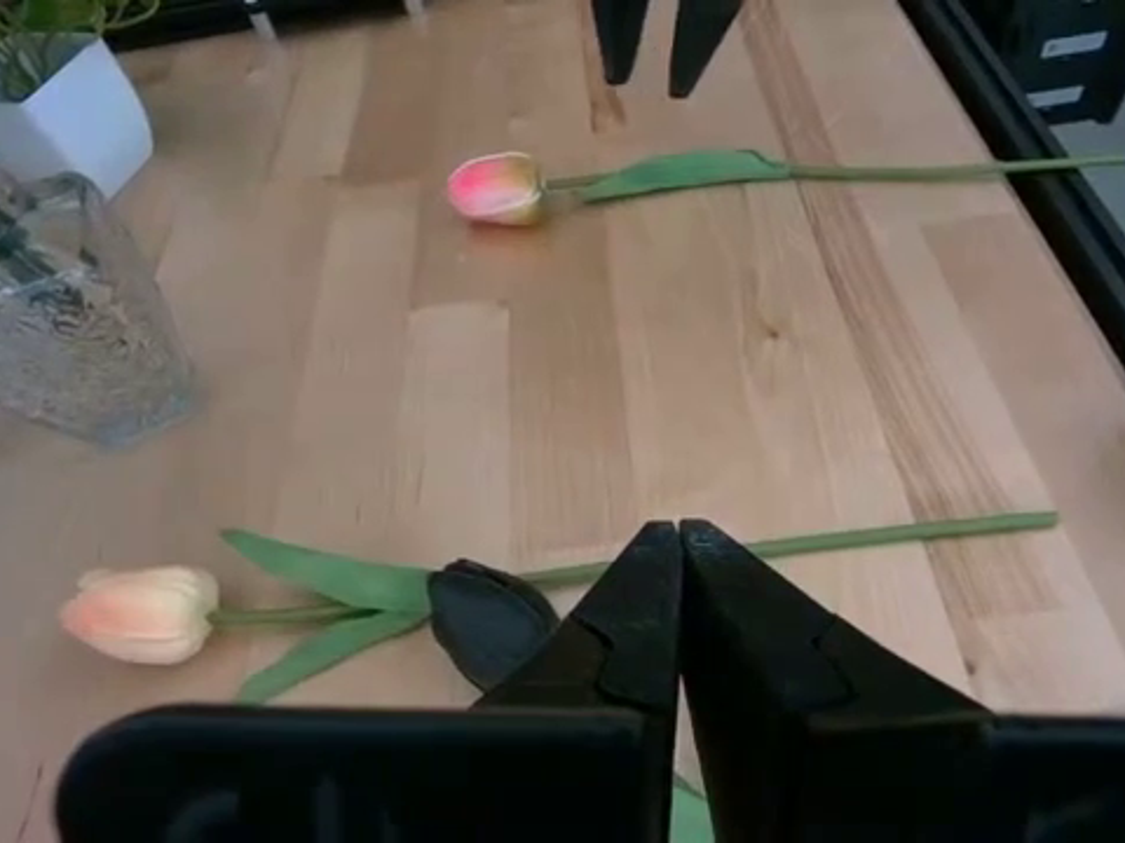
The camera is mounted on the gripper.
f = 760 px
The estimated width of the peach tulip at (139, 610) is 3 cm.
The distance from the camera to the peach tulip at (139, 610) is 25 cm.
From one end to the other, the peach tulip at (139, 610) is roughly 5 cm.
